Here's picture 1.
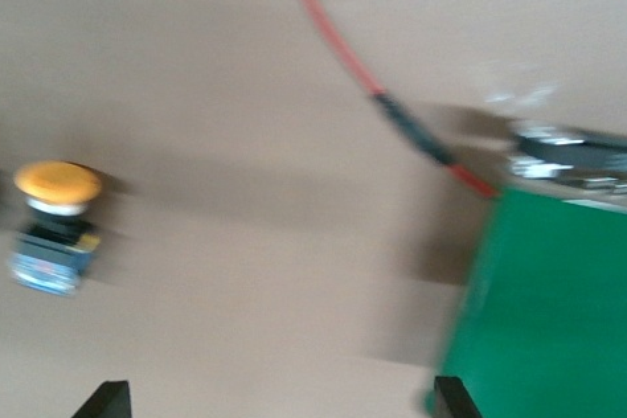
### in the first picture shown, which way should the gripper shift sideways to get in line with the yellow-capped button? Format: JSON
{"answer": "left"}

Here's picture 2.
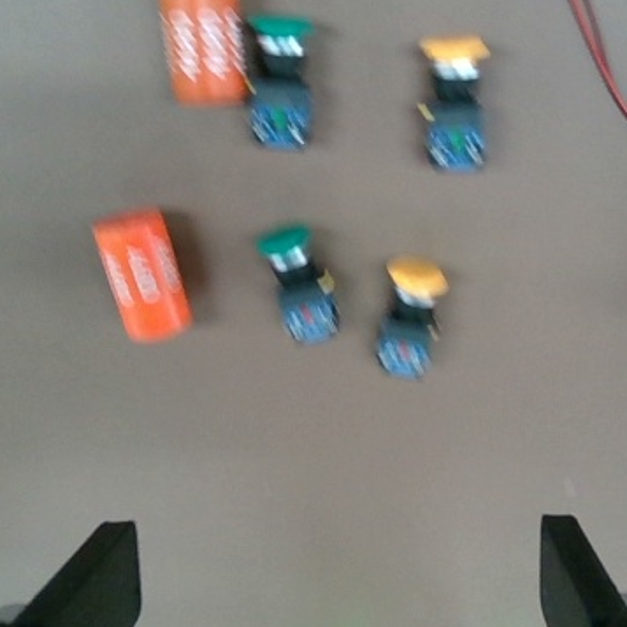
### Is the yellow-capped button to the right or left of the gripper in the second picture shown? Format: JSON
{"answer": "right"}

